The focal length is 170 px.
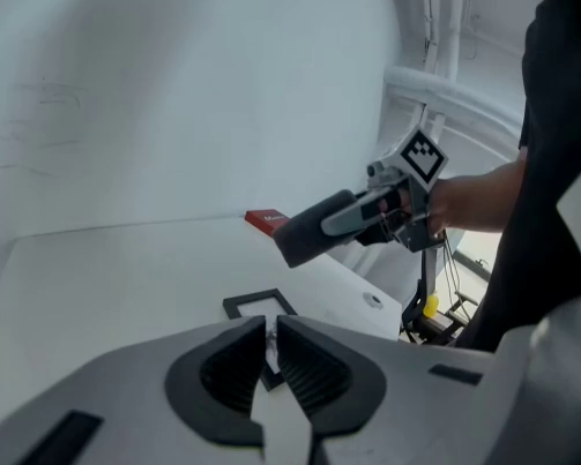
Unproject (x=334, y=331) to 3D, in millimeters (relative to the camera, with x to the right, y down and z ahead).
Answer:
(25, 53, 86)

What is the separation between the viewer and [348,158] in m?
1.18

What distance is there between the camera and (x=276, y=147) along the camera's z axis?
595mm

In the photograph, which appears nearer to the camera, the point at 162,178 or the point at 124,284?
the point at 124,284

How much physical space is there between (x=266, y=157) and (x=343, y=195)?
1.425 feet

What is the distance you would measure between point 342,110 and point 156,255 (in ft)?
3.44

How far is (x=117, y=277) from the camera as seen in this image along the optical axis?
0.20m

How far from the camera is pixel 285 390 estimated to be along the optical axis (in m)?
0.18

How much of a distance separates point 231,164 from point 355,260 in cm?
157.1

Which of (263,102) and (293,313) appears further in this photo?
(263,102)

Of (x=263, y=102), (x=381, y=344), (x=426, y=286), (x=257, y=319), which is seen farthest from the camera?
(x=426, y=286)

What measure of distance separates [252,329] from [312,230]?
0.17m

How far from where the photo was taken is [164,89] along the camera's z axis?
0.24m

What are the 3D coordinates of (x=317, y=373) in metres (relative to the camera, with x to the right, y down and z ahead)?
(0.015, 0.069, 0.072)

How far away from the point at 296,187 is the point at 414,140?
67.2 cm

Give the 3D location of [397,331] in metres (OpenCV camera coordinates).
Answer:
(0.268, 0.240, 0.364)

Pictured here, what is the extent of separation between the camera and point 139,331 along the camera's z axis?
0.16 m

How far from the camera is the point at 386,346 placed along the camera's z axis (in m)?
0.07

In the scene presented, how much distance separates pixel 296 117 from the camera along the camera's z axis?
23.28 inches

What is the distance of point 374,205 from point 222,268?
30.1 centimetres

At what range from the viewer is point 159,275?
0.822 ft

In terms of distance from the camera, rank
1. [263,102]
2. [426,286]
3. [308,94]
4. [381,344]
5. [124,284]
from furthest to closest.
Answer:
[426,286] > [308,94] > [263,102] > [124,284] > [381,344]

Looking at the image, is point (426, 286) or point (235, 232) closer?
point (235, 232)
